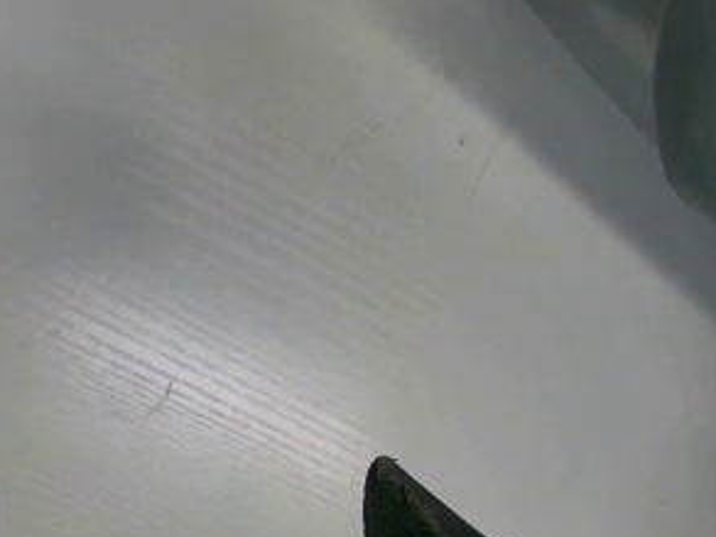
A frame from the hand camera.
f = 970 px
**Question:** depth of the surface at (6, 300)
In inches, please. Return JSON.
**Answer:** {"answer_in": 11.1}

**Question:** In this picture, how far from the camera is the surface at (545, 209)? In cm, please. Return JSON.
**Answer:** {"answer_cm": 34.2}

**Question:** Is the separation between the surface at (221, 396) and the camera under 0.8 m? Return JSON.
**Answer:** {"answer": true}

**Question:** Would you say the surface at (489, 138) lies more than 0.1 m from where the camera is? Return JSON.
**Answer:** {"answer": true}

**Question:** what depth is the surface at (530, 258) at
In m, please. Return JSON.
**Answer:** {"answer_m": 0.350}

